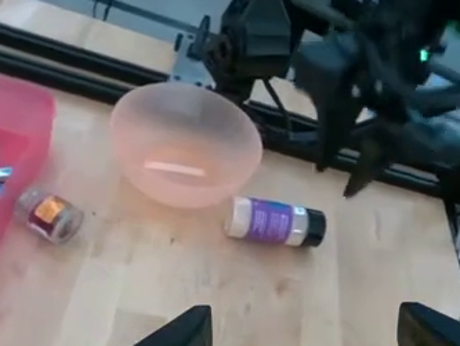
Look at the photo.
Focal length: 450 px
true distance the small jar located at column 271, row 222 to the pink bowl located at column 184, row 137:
16.8 cm
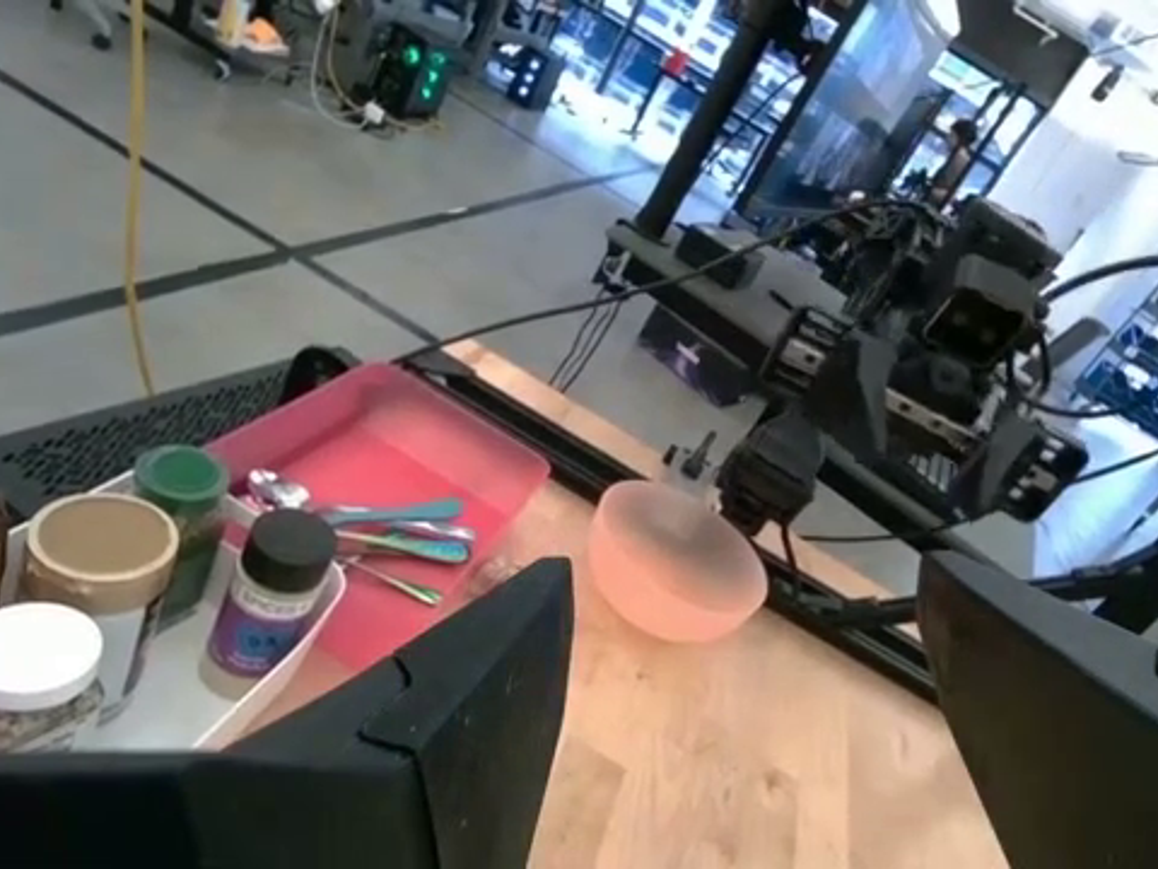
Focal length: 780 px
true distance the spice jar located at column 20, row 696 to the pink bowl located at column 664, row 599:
44.0 cm
